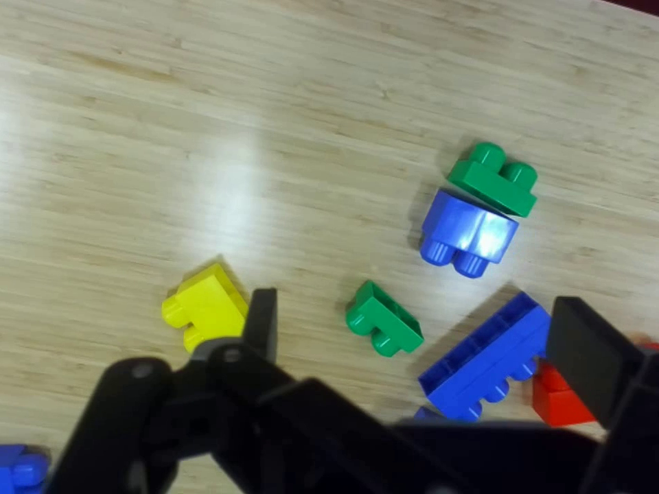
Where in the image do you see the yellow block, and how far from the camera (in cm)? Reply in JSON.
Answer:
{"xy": [206, 301], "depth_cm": 39.8}

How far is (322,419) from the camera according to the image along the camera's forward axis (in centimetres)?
8.7

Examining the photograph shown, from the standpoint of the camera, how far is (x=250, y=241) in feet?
1.385

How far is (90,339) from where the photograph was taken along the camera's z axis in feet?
1.436

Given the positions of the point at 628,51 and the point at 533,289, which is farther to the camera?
the point at 533,289

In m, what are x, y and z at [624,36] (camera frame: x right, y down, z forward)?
(0.231, -0.165, 0.397)

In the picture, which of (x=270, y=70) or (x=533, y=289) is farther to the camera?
(x=533, y=289)

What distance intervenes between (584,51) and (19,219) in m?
0.466

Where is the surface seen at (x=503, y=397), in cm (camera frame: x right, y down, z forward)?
(15.5, 13.5, 45.1)

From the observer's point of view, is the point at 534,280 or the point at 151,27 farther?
the point at 534,280

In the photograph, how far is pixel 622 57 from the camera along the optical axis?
1.319 feet

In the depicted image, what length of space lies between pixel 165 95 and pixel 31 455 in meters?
0.342

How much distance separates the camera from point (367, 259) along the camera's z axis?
436mm

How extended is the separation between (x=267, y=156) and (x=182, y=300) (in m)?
0.132

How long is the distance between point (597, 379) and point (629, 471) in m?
0.065

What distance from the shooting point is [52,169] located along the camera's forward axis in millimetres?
391

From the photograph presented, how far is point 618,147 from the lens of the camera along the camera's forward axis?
0.425 meters

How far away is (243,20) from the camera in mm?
370
